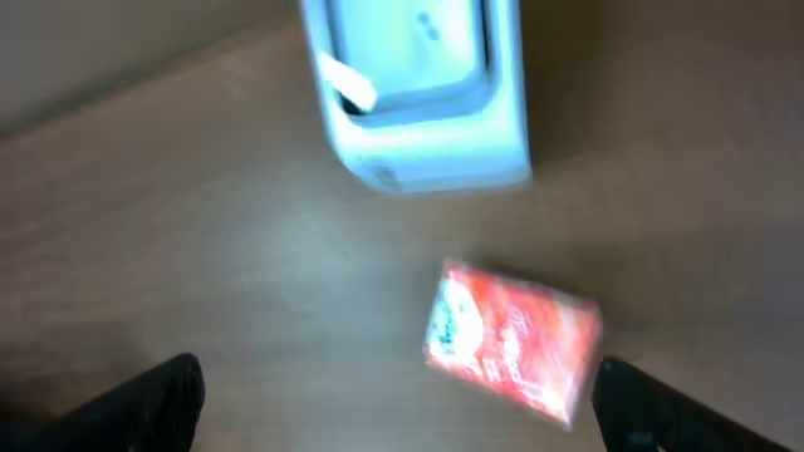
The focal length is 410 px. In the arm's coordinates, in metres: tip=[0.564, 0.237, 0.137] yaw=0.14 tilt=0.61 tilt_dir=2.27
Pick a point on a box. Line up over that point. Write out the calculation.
Box: pixel (515, 339)
Spot straight below the gripper: (480, 311)
Gap right in the image: about 0.017 m
Gap up in the image: about -0.013 m
Image right, in the arm's axes = (cos(yaw), sin(yaw)) = (cos(0.14), sin(0.14)) = (0.990, 0.140)
Image up, in the arm's axes = (-sin(yaw), cos(yaw)) = (-0.140, 0.990)
Move = gap right * image right + gap up * image up = 0.017 * (0.990, 0.140) + (-0.013) * (-0.140, 0.990) = (0.019, -0.010) m
New position = tip + move = (0.564, 0.237) + (0.019, -0.010) = (0.583, 0.227) m
Length of the move = sqrt(0.019^2 + (-0.010)^2) = 0.021 m
Lined up to begin with (within 0.02 m)? 0.021 >= 0.02, so no
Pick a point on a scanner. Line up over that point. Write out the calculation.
Scanner: pixel (415, 99)
Spot straight below the gripper: (480, 311)
Gap right in the image: about -0.021 m
Gap up in the image: about 0.098 m
Image right, in the arm's axes = (cos(yaw), sin(yaw)) = (cos(0.14), sin(0.14)) = (0.990, 0.140)
Image up, in the arm's axes = (-sin(yaw), cos(yaw)) = (-0.140, 0.990)
Move = gap right * image right + gap up * image up = -0.021 * (0.990, 0.140) + 0.098 * (-0.140, 0.990) = (-0.035, 0.094) m
New position = tip + move = (0.564, 0.237) + (-0.035, 0.094) = (0.529, 0.331) m
Length of the move = sqrt((-0.035)^2 + 0.094^2) = 0.100 m
Lined up to begin with (within 0.02 m)? 0.100 >= 0.02, so no
